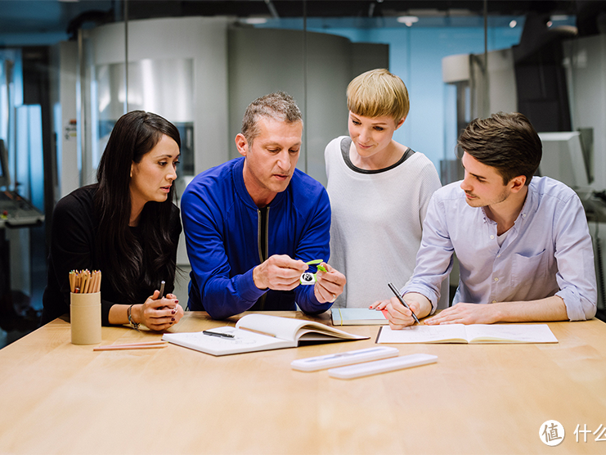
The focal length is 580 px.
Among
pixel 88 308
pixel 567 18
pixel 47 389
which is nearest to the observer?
pixel 47 389

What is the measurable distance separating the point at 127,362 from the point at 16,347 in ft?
1.35

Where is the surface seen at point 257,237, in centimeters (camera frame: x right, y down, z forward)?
(-18, 4, 230)

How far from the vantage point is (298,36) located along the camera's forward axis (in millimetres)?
4626

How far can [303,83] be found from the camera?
4.63 metres

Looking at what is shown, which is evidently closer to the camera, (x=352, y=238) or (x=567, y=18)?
(x=352, y=238)

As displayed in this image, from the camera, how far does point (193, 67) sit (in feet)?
15.1

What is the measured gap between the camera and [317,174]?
4.68 meters

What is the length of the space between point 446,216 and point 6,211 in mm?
3752

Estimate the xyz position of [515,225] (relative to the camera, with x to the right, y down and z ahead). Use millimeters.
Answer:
(805, -8, 2176)

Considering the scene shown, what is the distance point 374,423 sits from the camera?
1.18 meters

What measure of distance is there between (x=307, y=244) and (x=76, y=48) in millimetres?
3364

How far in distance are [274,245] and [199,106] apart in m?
2.62

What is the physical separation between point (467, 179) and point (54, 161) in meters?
3.63

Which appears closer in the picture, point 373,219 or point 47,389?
point 47,389

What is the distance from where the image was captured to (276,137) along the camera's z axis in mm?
2165

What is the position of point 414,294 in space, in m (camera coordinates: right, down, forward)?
(0.41, 0.25, 2.14)

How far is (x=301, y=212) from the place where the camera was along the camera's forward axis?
2311 millimetres

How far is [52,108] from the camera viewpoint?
4.65 meters

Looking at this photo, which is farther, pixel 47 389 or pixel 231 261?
pixel 231 261

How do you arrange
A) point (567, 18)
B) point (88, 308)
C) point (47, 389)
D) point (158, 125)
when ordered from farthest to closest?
point (567, 18)
point (158, 125)
point (88, 308)
point (47, 389)

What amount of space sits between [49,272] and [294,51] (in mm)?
3000

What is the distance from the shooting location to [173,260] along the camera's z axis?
2286 mm
